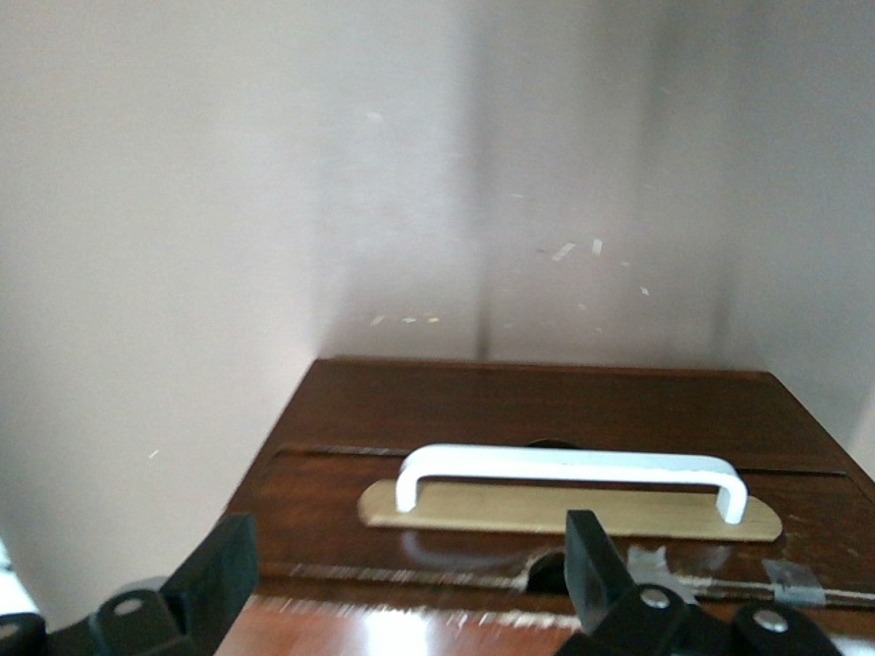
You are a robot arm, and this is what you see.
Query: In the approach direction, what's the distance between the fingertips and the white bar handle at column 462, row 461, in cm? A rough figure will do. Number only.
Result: 8
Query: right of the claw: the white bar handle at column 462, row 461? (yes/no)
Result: Yes
